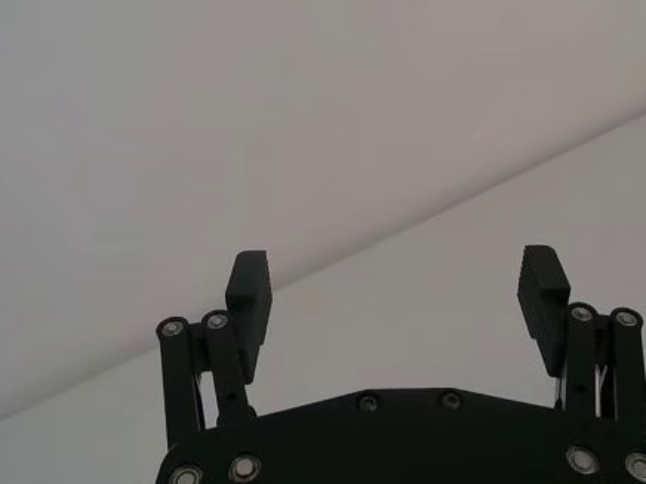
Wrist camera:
Q1. Say the depth of point (x=205, y=12). Use centimeters.
A1. 34.4cm

Q2. distance from point (x=331, y=11) to point (x=175, y=82), in centimeters?
A2. 11.0cm

Q3. camera distance: point (x=366, y=148) less than point (x=175, y=82)? True or false?
A3. False

Q4. How far is point (x=156, y=54) from me, looking through this camera, in centimeters?
A4. 34.4cm

Q5. camera to point (x=331, y=11) distance pls
Use centimeters.
A5. 37.3cm

Q6. Quick check: how far is point (x=137, y=176) from point (x=205, y=12), in centimeters?
A6. 10.8cm

